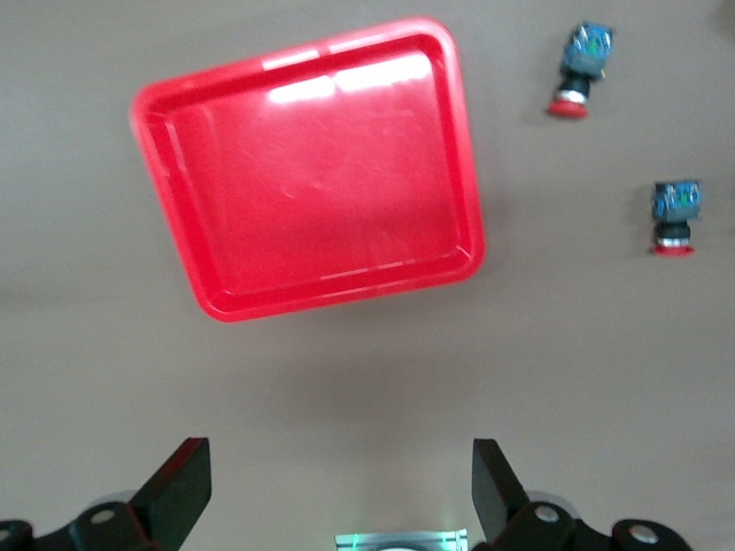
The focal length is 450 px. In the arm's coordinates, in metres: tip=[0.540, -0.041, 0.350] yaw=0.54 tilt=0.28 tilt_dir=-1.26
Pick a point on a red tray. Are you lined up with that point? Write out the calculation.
Red tray: at (312, 167)
Where the gripper would land: (381, 221)
Error right in the picture ≈ -0.074 m
Error up in the picture ≈ 0.061 m
Picture right, in the arm's axes = (cos(yaw), sin(yaw)) = (cos(0.54), sin(0.54)) = (0.858, 0.514)
Picture up, in the arm's axes = (-sin(yaw), cos(yaw)) = (-0.514, 0.858)
Move = error right * picture right + error up * picture up = -0.074 * (0.858, 0.514) + 0.061 * (-0.514, 0.858) = (-0.095, 0.014) m
New position = tip + move = (0.540, -0.041) + (-0.095, 0.014) = (0.445, -0.027) m
Distance to move = sqrt((-0.095)^2 + 0.014^2) = 0.096 m
Lined up (within 0.02 m)? 0.096 >= 0.02, so no
